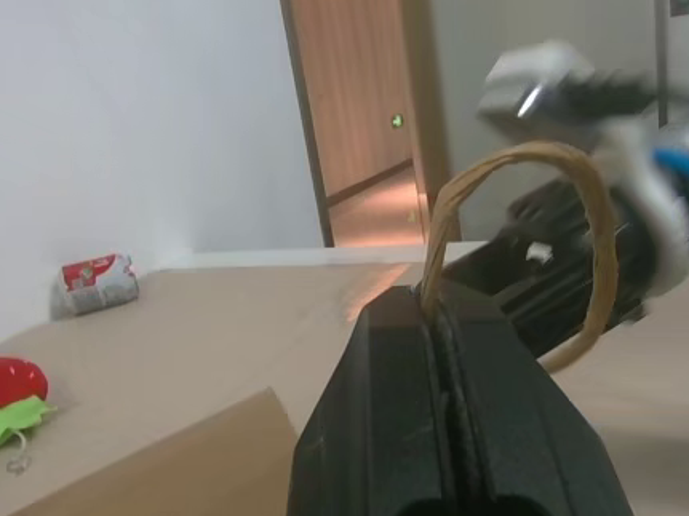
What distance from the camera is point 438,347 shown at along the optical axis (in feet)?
0.248

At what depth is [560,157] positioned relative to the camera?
0.092 m

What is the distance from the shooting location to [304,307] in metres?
0.679

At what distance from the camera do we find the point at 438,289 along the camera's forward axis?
0.088 m

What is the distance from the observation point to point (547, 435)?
63mm

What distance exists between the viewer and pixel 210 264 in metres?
0.927

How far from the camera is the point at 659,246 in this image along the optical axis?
8.98 inches

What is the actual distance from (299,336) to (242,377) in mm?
84

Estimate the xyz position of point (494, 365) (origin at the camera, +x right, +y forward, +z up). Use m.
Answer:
(0.017, 0.070, -0.012)

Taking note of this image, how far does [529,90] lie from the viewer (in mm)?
252

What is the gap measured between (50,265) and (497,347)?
82.3cm

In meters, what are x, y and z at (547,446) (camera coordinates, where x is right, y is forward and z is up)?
(0.020, 0.062, -0.019)

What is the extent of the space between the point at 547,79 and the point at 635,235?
0.073 m

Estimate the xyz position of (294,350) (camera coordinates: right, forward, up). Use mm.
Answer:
(-43, 557, -82)

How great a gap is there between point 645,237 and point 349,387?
194 millimetres

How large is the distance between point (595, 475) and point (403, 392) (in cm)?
2.1

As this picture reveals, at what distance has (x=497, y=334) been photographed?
0.075 metres

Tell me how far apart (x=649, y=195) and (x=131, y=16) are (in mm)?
875
